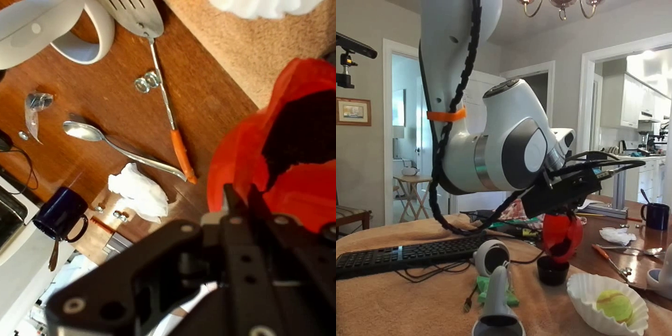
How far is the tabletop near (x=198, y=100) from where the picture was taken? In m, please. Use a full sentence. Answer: The tabletop near (x=198, y=100) appears at a camera distance of 0.380 m.
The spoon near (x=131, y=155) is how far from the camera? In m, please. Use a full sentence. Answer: The z-distance from the camera to the spoon near (x=131, y=155) is 0.528 m.
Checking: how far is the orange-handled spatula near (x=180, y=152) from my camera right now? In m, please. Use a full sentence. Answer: From where the picture was taken, the orange-handled spatula near (x=180, y=152) is about 0.446 m away.
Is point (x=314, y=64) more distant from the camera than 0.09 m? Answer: yep
